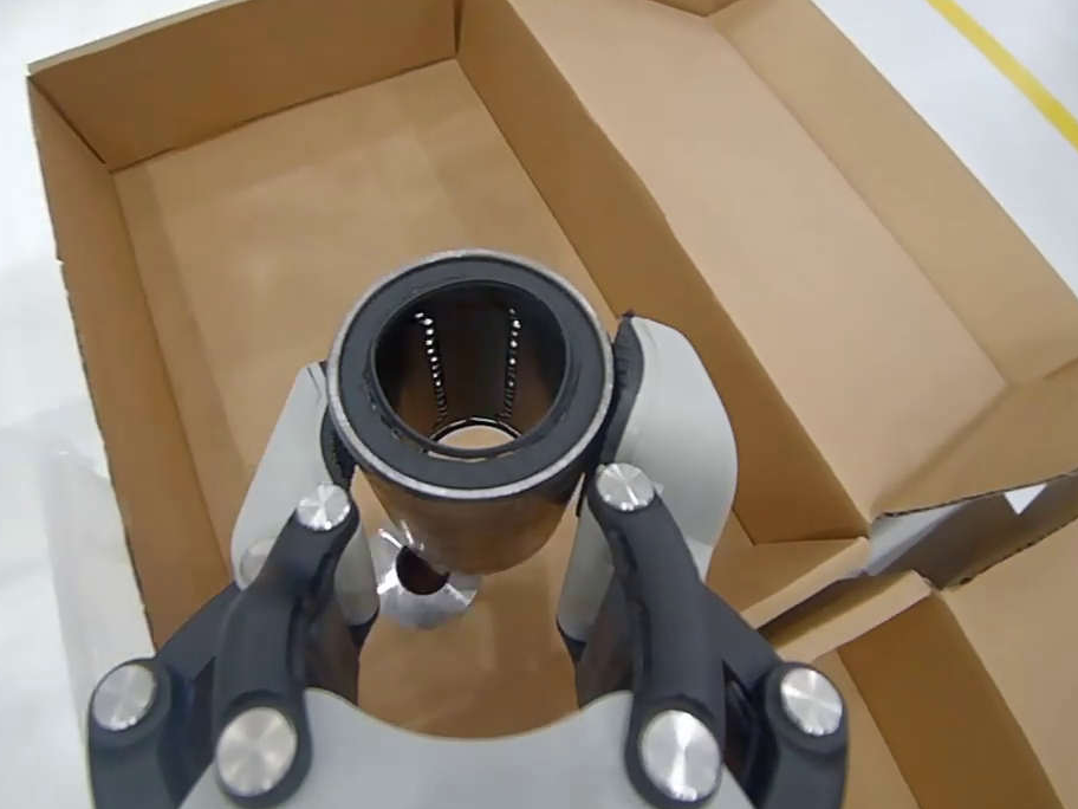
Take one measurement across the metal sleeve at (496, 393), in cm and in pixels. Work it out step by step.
Real size ~ 5.2 cm
Opposite edges: (367, 477), (600, 326)
Size in pixels = sqrt((600 - 367)**2 + (477 - 326)**2) = 278 px
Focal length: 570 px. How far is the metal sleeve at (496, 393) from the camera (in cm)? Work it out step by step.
Distance from the camera = focal length * real size / size in pixels = 570 * 5.2 / 278 = 10.7 cm
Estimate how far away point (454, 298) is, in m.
0.12
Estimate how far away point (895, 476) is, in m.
0.18
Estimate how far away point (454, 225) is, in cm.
28.3
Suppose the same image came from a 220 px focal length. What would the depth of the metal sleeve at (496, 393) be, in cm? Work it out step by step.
Distance from the camera = focal length * real size / size in pixels = 220 * 5.2 / 278 = 4.1 cm
